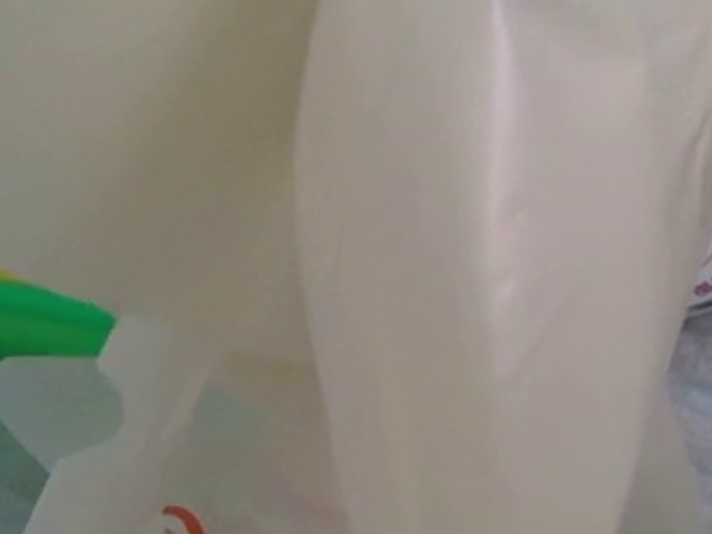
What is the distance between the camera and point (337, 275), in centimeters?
Point (337, 275) lies at roughly 7.2 centimeters from the camera.

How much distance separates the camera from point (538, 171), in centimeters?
Measured from the camera, point (538, 171) is 6.9 centimeters away.

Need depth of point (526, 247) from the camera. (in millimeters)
The distance between the lens and point (526, 247) is 68 millimeters.

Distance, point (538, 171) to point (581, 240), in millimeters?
The actual distance between point (538, 171) and point (581, 240) is close to 6 millimeters.

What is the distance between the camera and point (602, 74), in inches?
The z-distance from the camera to point (602, 74) is 2.8 inches.

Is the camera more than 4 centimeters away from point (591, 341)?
Yes

